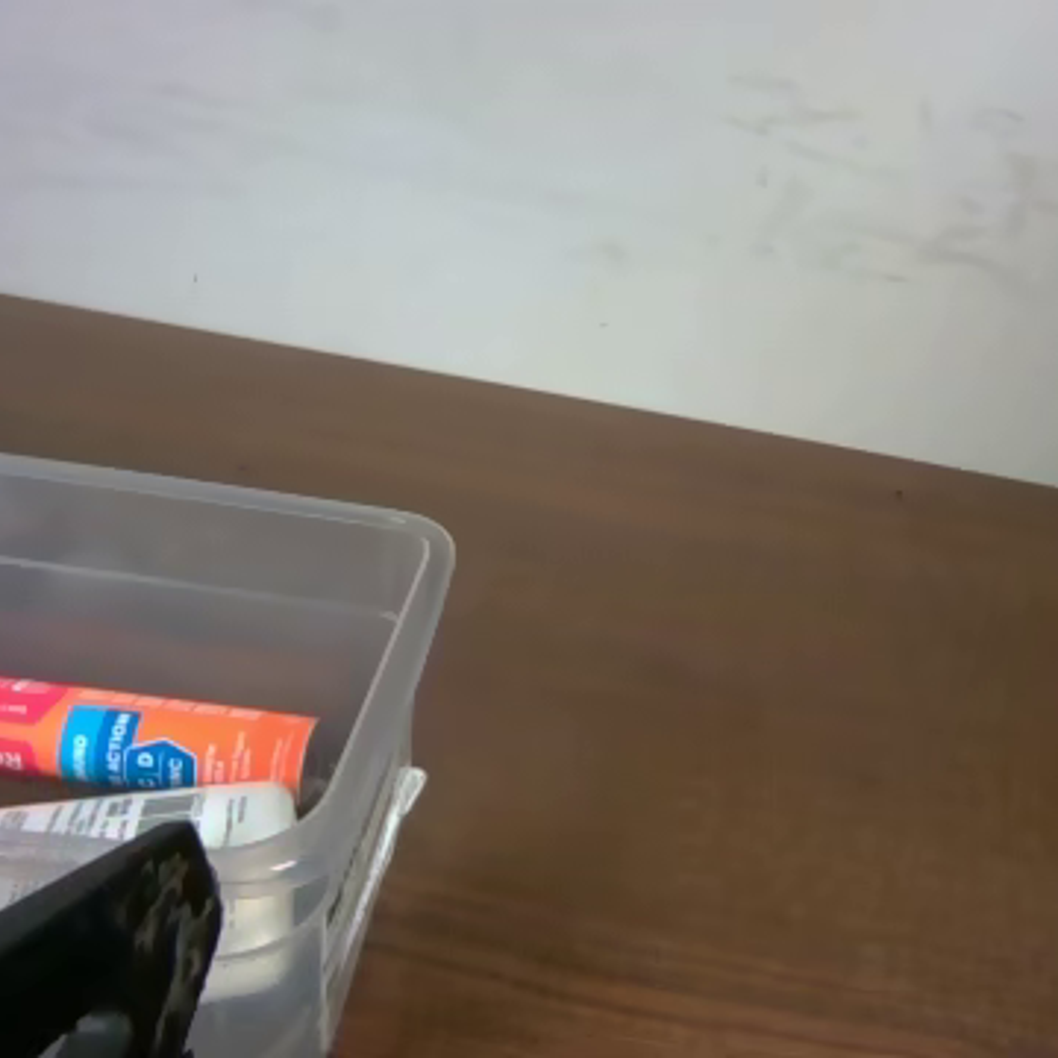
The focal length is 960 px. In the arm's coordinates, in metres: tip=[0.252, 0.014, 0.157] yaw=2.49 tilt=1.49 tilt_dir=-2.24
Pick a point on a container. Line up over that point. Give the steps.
Container: at (107, 577)
Going straight down, the gripper lands: below the image
Error right in the image: about -0.156 m
Error up in the image: about 0.174 m
Image right, in the arm's axes = (cos(yaw), sin(yaw)) = (cos(2.49), sin(2.49)) = (-0.795, 0.606)
Image up, in the arm's axes = (-sin(yaw), cos(yaw)) = (-0.606, -0.795)
Move = error right * image right + error up * image up = -0.156 * (-0.795, 0.606) + 0.174 * (-0.606, -0.795) = (0.019, -0.233) m
Target = tip + move = (0.252, 0.014) + (0.019, -0.233) = (0.271, -0.219) m
Length of the move = sqrt(0.019^2 + (-0.233)^2) = 0.234 m
Lined up before moving (within 0.02 m)? 0.234 >= 0.02, so no
